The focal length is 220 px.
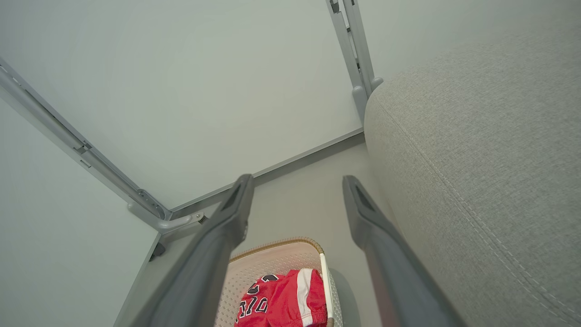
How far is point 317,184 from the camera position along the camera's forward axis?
829 mm

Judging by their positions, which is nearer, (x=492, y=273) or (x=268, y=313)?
(x=492, y=273)

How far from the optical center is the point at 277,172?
1007mm

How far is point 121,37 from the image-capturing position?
0.634 metres

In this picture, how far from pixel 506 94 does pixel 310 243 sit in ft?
1.307

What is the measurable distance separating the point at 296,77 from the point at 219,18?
27.7cm

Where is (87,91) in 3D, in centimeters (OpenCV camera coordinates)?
(-66.4, -23.7, 71.1)

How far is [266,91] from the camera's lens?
0.747 metres

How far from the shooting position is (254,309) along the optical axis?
0.497 m

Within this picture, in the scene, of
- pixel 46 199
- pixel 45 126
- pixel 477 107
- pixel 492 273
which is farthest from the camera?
pixel 45 126

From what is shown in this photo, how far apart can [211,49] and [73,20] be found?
393 mm

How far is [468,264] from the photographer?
20.5 cm

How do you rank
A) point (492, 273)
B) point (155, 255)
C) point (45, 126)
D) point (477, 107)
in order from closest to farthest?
1. point (492, 273)
2. point (477, 107)
3. point (45, 126)
4. point (155, 255)

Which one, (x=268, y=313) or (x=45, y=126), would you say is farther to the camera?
(x=45, y=126)

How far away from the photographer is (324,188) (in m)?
0.798

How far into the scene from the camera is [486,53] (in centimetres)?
33.3

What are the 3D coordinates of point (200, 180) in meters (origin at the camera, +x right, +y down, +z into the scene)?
(-0.375, 0.076, 0.942)

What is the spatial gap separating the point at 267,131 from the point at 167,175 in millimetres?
464

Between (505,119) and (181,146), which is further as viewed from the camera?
(181,146)

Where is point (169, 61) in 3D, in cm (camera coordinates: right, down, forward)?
(-37.0, -31.4, 68.0)

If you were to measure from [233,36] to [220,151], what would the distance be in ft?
1.326

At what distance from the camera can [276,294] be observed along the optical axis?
1.618 ft

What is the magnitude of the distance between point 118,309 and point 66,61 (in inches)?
31.03
